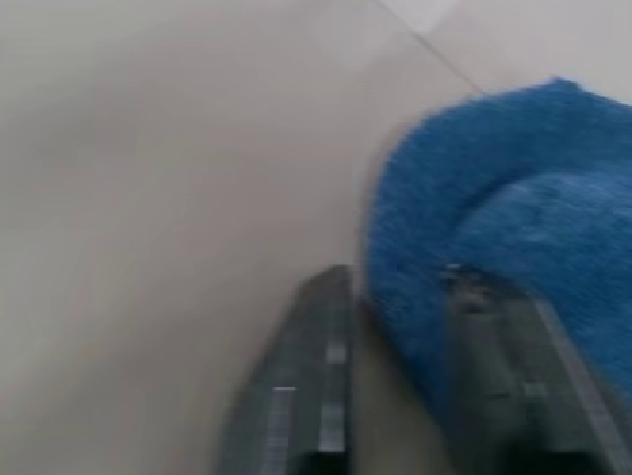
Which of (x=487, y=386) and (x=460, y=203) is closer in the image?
(x=487, y=386)

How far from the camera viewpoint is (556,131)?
10.9 centimetres

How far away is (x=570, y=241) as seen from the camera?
3.88 inches

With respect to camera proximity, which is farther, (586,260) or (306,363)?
(586,260)

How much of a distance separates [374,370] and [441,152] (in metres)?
0.045

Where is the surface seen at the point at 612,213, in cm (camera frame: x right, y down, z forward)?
(5.7, -0.5, 9.9)

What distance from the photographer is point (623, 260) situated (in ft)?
0.321

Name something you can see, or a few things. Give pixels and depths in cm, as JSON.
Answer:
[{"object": "blue sock", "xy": [596, 245], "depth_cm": 9.8}]

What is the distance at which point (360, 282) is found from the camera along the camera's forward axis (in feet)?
0.336

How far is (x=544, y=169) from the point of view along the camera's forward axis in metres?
0.107

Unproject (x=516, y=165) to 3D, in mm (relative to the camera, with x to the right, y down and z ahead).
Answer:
(41, -15, 107)

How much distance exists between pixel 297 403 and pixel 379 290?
0.036 m

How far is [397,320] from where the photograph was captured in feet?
0.311

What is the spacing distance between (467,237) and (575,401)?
4.4 cm

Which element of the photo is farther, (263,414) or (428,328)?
(428,328)

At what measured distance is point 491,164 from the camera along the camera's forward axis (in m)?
0.107

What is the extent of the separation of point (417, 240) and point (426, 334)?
0.018m

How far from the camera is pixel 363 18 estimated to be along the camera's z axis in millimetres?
147
